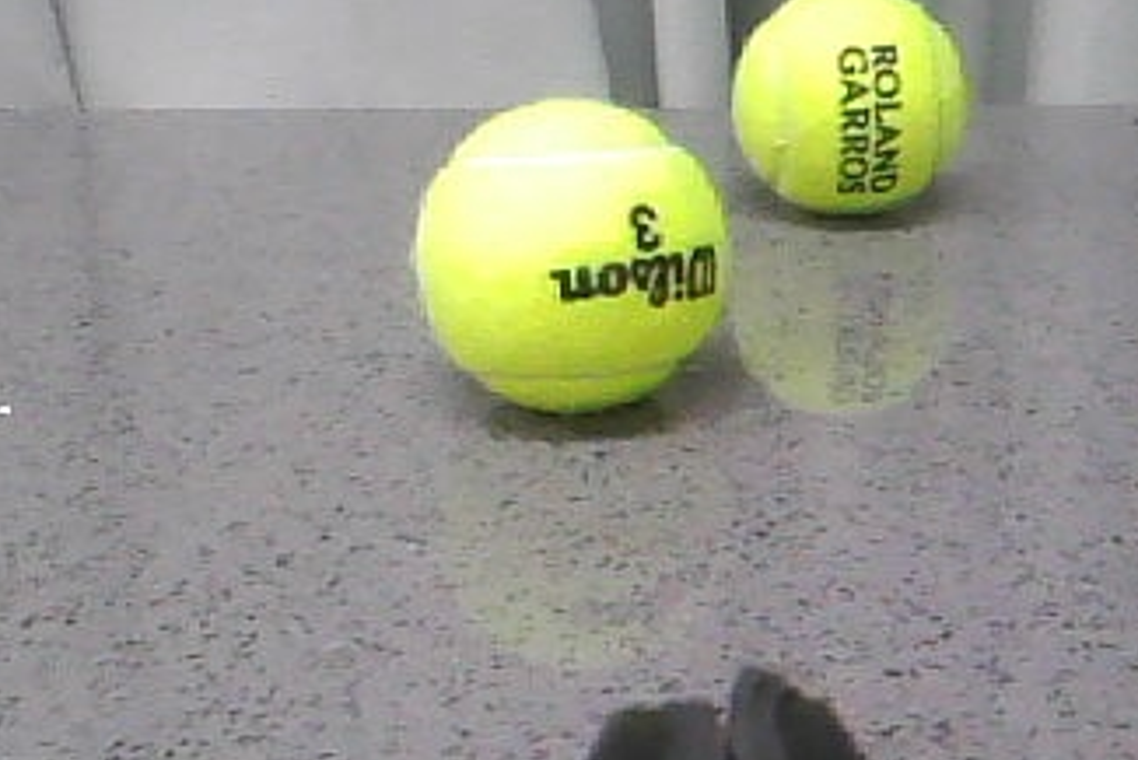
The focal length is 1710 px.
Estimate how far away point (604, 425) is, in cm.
37.9
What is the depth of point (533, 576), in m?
0.32
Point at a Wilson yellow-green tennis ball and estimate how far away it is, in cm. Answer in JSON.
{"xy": [569, 257], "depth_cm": 34.6}
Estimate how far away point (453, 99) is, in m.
0.65
